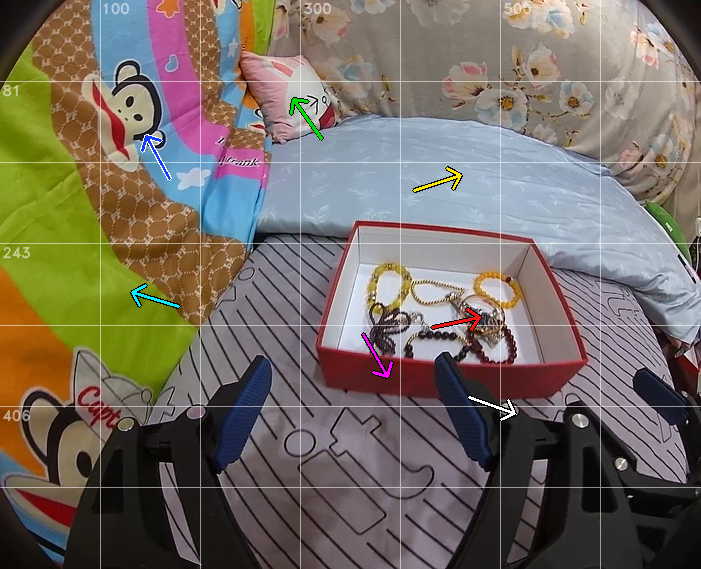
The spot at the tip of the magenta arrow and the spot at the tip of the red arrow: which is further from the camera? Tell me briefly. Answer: the spot at the tip of the red arrow
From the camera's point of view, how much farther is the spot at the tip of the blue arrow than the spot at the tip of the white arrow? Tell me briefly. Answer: 22.5 cm more distance.
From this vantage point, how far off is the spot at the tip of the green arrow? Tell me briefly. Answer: About 68.8 cm.
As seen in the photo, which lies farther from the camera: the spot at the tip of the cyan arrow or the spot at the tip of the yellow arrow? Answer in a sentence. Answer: The spot at the tip of the yellow arrow sits farther back.
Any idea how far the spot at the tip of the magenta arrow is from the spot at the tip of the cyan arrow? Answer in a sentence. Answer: I'd say 28.0 cm.
